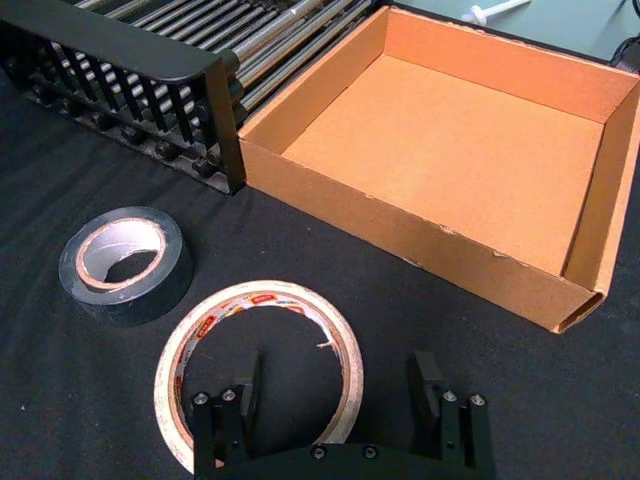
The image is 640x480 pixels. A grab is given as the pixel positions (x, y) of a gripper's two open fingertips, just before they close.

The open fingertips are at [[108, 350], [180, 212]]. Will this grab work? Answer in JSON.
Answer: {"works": false, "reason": "blocked"}

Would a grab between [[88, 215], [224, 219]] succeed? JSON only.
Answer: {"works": false, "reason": "slips"}

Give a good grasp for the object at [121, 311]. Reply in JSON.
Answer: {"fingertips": [[53, 279], [205, 287]]}

